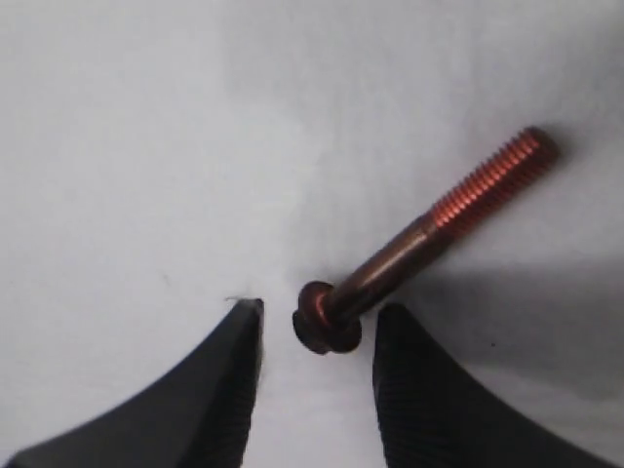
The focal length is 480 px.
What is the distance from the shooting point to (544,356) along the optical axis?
111mm

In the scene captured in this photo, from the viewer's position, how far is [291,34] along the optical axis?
4.91 inches

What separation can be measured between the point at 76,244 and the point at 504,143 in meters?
0.176

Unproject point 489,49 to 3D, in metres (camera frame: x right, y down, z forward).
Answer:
(0.037, -0.034, 0.101)

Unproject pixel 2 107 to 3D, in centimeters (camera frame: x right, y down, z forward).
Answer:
(-13.4, -4.6, 20.7)

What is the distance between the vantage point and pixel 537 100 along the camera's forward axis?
99 mm

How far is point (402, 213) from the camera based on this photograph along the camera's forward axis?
4.76 inches

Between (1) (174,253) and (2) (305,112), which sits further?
(1) (174,253)

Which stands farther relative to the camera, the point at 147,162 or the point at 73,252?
the point at 73,252

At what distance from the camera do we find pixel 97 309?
0.684 feet

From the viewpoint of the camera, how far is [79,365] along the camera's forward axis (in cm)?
22.9

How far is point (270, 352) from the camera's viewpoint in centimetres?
15.9

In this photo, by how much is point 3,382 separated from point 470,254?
29.2 centimetres

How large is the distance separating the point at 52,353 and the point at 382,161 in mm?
208

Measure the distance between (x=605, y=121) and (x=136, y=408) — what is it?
3.84 inches

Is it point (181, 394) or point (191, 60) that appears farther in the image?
point (191, 60)

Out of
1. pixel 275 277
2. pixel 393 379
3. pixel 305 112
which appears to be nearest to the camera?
pixel 393 379

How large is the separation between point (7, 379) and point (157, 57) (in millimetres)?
233

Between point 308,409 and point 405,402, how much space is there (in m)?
0.068

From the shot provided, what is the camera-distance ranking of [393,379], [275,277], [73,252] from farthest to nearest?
[73,252]
[275,277]
[393,379]

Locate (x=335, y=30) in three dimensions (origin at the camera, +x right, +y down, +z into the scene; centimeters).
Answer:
(0.5, -4.5, 11.8)

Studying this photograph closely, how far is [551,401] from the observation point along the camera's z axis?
0.371ft

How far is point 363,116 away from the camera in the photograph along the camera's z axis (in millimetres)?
120
